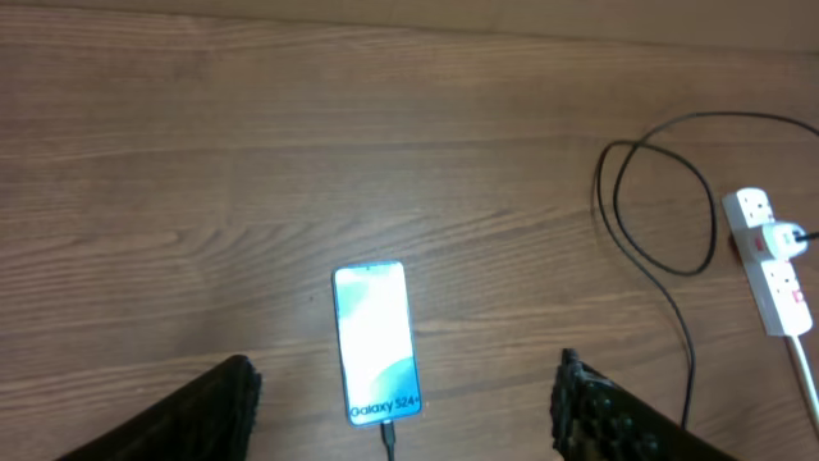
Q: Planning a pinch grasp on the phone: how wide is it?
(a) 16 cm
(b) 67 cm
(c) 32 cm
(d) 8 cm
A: d
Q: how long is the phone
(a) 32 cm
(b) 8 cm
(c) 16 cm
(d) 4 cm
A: c
